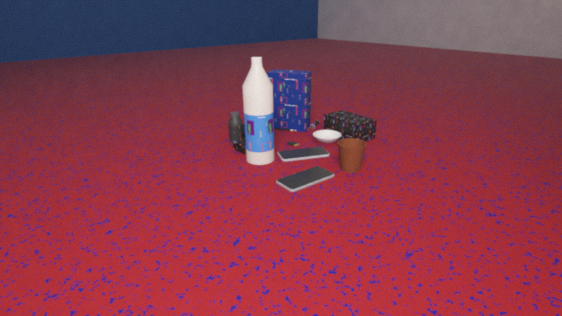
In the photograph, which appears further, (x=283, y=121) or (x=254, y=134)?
(x=283, y=121)

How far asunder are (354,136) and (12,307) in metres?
1.000

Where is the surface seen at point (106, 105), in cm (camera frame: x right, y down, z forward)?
(-87.0, -26.2, 177.3)

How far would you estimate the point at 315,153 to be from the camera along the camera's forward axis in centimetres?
113.8

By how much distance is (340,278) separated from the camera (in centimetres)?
62.3

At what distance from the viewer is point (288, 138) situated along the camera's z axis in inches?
50.78

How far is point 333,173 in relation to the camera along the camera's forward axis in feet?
3.264

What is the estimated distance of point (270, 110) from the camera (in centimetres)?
103.2

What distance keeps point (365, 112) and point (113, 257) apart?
1.217 meters

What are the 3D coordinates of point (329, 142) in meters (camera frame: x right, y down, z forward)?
(0.168, -0.053, 1.224)

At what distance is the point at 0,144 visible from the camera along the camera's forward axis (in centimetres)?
127.5

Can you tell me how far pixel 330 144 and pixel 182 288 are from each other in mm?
761

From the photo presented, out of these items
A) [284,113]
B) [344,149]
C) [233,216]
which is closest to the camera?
[233,216]

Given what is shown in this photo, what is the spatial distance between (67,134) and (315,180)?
101.4cm

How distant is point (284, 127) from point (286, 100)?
0.355 ft

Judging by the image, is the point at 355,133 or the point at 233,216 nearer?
the point at 233,216

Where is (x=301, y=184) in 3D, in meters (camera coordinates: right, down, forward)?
(0.054, 0.070, 0.938)

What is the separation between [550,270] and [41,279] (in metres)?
0.908

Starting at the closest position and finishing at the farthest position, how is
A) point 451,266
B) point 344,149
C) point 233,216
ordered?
point 451,266 < point 233,216 < point 344,149

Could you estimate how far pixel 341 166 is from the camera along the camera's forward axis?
3.377 feet

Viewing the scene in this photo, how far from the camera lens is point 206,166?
1.074m

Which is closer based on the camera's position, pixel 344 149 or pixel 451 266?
pixel 451 266

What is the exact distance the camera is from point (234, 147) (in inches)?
46.86
